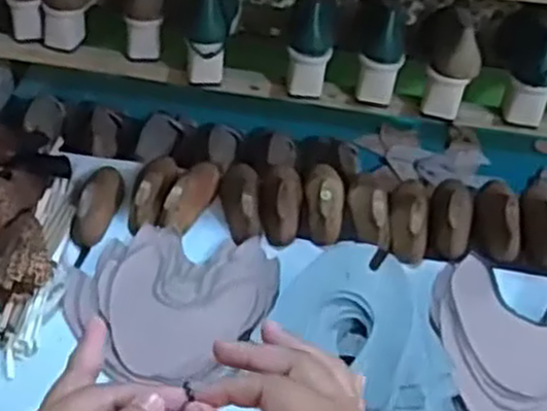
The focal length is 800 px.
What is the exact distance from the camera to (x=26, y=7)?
1080mm

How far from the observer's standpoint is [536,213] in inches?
41.07

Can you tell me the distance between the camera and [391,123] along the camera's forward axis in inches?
56.49

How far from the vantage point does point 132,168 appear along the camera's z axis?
110.6cm

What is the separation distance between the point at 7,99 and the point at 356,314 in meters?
0.749

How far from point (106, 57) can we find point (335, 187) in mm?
379

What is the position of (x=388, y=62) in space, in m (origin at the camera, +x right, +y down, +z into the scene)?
(0.147, -0.186, 1.042)

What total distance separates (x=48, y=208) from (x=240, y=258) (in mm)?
250

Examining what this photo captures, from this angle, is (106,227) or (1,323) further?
(106,227)

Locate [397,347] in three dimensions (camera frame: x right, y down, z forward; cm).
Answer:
(12.7, 14.7, 86.4)

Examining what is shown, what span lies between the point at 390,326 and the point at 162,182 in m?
0.346

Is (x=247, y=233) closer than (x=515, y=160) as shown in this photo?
Yes

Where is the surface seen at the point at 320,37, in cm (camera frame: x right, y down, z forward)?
(6.1, -21.8, 103.4)

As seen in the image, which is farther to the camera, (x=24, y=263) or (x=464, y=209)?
(x=464, y=209)

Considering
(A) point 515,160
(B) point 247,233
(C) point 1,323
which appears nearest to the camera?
(C) point 1,323

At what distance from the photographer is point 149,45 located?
108.3 cm

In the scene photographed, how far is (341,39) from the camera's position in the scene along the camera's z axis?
1.119 m

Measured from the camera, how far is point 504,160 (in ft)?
4.607

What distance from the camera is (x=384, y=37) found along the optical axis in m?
1.026

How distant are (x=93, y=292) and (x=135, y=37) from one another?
1.200 ft

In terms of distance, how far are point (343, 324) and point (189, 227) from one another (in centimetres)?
25.4

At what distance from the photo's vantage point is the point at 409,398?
32.92 inches

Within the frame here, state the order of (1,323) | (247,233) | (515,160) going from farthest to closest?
(515,160), (247,233), (1,323)
